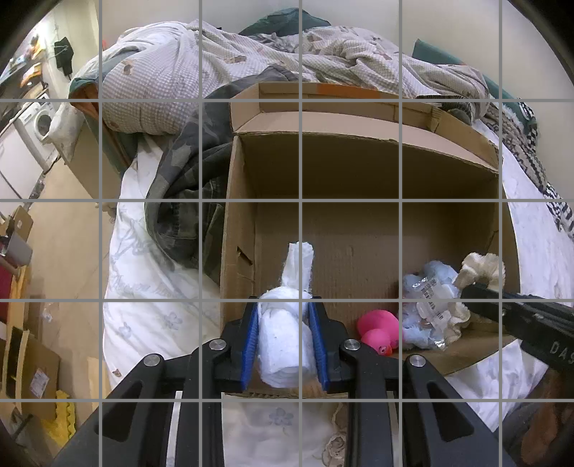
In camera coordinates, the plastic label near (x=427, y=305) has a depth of 17.5cm.
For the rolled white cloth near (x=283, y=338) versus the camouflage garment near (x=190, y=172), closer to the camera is the rolled white cloth.
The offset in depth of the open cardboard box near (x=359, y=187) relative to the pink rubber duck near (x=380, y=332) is 5.3cm.
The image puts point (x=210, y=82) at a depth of 31.2cm.
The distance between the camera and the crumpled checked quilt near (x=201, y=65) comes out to 31.8cm.
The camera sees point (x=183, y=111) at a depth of 29.8cm.
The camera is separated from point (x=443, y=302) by 16.2cm.
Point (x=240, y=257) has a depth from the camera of 16.9cm.
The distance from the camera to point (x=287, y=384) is 8.4cm.
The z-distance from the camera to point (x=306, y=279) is 12.7cm.
